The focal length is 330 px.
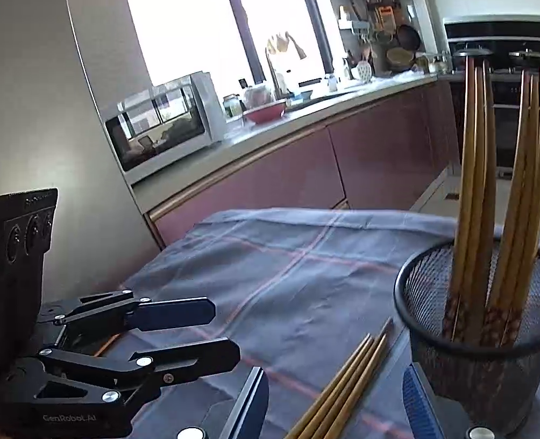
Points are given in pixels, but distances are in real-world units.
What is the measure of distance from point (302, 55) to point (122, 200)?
1219mm

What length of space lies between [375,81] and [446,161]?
789mm

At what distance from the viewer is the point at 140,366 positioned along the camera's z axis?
5.09 inches

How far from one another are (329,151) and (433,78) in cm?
133.8

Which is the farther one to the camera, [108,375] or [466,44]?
[466,44]

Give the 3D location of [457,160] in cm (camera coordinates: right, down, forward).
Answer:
(133.4, -49.6, 213.3)

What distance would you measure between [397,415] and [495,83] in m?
2.305

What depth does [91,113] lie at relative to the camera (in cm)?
54.5

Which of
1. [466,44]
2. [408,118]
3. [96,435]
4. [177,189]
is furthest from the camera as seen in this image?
[466,44]

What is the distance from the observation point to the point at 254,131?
104.0 centimetres

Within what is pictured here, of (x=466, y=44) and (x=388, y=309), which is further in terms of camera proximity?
(x=466, y=44)

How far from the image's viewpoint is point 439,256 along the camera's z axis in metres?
0.163

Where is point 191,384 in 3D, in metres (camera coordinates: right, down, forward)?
(-0.075, 0.141, 0.262)

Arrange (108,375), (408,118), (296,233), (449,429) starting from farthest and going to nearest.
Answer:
(408,118) → (296,233) → (108,375) → (449,429)

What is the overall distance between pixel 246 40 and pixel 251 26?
0.452ft

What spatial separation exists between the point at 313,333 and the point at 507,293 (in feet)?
0.571

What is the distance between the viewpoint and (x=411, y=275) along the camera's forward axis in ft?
0.508

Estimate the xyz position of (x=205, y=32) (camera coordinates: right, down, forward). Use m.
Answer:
(-0.390, -1.026, 1.566)

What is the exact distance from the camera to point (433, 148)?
204.5 centimetres

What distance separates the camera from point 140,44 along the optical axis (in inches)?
47.77

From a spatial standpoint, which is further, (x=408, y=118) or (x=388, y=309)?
(x=408, y=118)

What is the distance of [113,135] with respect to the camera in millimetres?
854

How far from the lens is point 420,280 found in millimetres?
158
